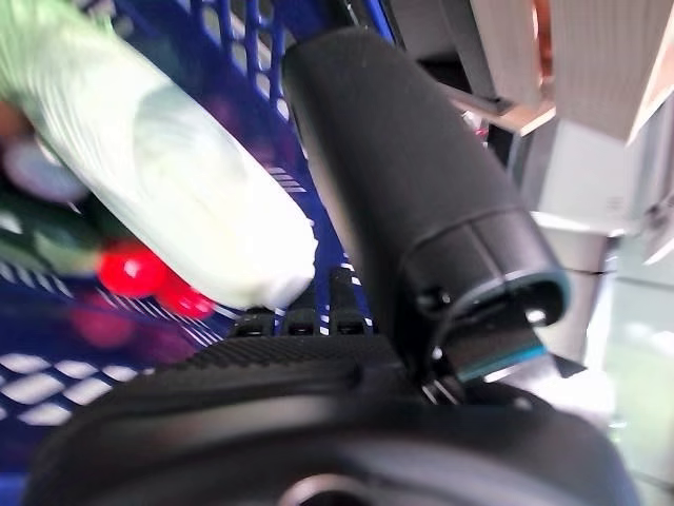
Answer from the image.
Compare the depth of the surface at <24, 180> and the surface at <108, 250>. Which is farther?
The surface at <108, 250>.
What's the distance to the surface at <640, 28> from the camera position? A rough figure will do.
15 cm.
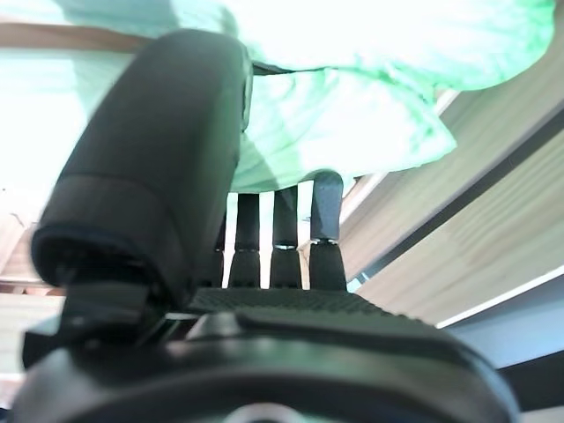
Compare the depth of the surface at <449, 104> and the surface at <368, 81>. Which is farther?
The surface at <449, 104>.
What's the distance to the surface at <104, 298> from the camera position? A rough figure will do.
5 cm.
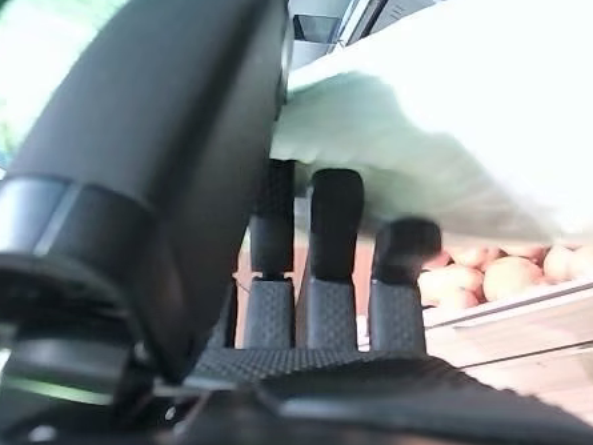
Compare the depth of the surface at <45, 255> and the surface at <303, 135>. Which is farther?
The surface at <303, 135>.
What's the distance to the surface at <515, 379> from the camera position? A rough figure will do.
43 cm.
